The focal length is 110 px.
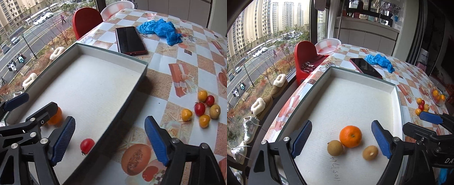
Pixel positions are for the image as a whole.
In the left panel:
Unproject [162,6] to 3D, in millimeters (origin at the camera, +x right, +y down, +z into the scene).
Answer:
(664, -1117, 1053)

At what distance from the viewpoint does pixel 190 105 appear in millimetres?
179

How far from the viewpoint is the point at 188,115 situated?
15.4 cm

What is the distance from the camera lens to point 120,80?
22.9 centimetres

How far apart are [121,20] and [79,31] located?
1.705 feet

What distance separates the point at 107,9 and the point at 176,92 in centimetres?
128.5

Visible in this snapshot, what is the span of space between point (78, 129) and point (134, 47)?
236 mm

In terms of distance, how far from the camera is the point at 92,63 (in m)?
0.271

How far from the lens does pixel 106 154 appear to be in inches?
6.14

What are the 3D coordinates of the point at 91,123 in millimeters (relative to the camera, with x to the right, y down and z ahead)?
(-37, 53, 185)

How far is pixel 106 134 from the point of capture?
0.162 meters

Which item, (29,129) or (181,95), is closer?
(29,129)

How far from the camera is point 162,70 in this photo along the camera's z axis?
0.233 meters

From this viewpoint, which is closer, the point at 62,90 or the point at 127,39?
the point at 62,90

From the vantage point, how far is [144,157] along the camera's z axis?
0.146 m

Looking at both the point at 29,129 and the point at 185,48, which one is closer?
the point at 29,129

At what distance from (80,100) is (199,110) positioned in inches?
8.76
